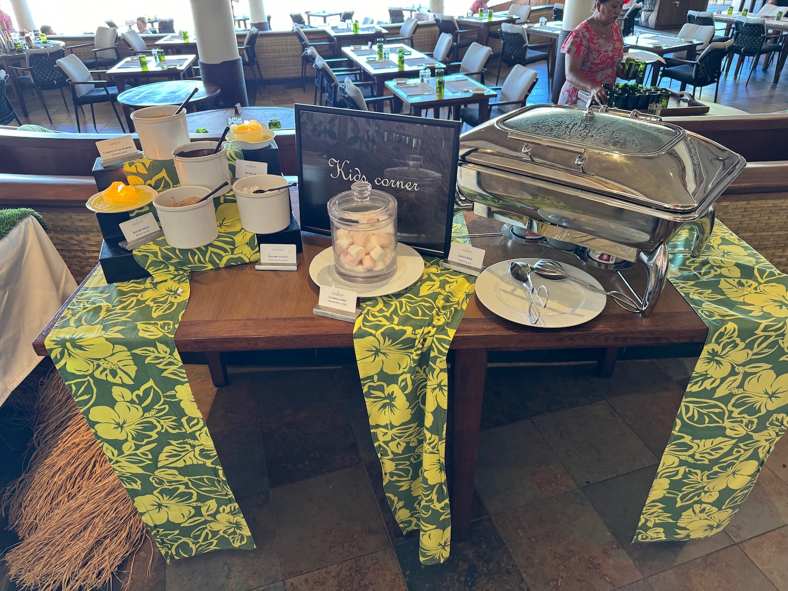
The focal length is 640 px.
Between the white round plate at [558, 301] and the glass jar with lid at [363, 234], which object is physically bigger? The white round plate
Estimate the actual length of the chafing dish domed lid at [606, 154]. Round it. Around 57 cm
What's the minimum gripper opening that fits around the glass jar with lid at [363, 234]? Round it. Around 14 cm
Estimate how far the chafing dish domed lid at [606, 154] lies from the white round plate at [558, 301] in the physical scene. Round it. Around 32 cm
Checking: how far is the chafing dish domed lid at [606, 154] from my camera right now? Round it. Around 130 cm
